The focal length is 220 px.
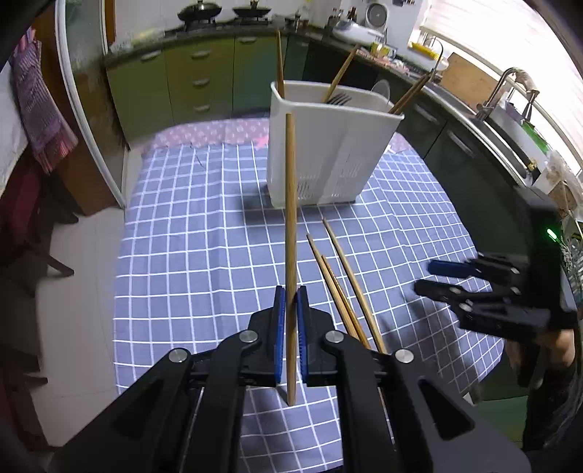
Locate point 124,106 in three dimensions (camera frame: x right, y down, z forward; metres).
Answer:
(-1.124, -0.905, 1.014)

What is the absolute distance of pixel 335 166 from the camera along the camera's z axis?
255mm

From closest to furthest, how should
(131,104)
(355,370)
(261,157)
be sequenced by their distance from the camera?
(355,370) → (261,157) → (131,104)

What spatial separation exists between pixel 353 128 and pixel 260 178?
17.1 centimetres

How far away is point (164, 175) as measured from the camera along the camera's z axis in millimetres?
316

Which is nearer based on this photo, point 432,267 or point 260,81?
point 432,267

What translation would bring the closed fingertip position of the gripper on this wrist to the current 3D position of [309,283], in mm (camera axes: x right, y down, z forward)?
(24, 18, 128)

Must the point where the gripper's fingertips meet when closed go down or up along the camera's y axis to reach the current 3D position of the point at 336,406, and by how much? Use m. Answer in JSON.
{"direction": "down", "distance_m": 0.145}

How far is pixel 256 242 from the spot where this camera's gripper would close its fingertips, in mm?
155

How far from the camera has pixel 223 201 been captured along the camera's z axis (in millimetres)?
303

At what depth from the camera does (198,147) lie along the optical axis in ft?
1.176

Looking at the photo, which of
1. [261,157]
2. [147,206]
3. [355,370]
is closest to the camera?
[355,370]

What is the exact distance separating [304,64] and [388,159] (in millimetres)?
1250

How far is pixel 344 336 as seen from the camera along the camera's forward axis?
0.079m

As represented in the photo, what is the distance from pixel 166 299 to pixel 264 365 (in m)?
0.205

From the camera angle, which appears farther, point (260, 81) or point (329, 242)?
point (260, 81)

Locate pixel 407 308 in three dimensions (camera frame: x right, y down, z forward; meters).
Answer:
(0.156, 0.092, 0.255)

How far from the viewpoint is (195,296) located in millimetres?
230

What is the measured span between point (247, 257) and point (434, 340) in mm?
275

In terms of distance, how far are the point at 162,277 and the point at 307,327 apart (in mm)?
218

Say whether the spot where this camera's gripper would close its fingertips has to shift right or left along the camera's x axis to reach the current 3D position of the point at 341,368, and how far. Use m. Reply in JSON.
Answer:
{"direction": "right", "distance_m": 0.018}

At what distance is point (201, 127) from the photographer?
1.290ft

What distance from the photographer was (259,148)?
37.2 centimetres

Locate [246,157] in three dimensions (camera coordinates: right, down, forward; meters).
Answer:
(-0.072, -0.137, 0.357)

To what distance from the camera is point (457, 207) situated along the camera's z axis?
700 mm

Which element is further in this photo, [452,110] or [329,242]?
[452,110]

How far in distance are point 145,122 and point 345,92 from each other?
1.648 metres
